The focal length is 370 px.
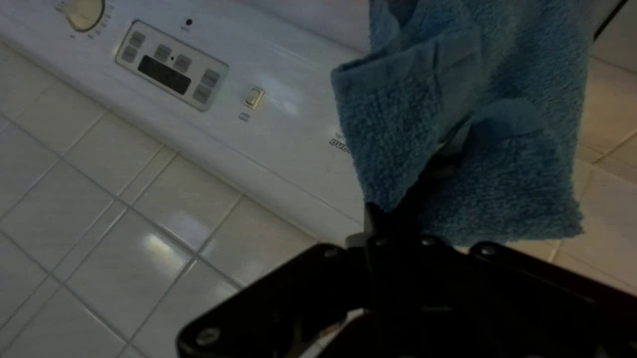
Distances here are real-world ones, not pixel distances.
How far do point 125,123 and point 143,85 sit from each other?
0.084m

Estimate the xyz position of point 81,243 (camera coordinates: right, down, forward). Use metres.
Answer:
(-0.283, 0.074, 0.432)

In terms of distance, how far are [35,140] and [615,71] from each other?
65.9 cm

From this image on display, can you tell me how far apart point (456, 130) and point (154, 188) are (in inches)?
15.13

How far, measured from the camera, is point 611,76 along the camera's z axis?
1.078ft

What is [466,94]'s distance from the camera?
0.148 m

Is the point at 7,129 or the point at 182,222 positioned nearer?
the point at 182,222

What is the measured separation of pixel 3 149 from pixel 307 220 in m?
0.434

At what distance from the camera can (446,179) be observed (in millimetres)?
159

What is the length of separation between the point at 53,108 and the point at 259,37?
319mm

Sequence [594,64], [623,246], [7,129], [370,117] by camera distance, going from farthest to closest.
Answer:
[7,129] → [623,246] → [594,64] → [370,117]

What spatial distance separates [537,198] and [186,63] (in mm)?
374

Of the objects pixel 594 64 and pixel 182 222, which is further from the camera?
pixel 182 222

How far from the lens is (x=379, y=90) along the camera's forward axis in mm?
142

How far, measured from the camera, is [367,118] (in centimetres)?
14.5

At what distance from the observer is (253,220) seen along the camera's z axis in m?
0.412

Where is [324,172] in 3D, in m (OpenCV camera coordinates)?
(0.004, -0.009, 0.356)

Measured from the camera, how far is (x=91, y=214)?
1.446 feet

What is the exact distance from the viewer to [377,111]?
144 mm

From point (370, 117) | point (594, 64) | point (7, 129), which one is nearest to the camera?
point (370, 117)

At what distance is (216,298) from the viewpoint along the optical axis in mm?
388

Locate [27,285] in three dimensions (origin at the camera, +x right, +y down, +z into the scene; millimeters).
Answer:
(-342, 122, 425)

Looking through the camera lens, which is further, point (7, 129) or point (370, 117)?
point (7, 129)
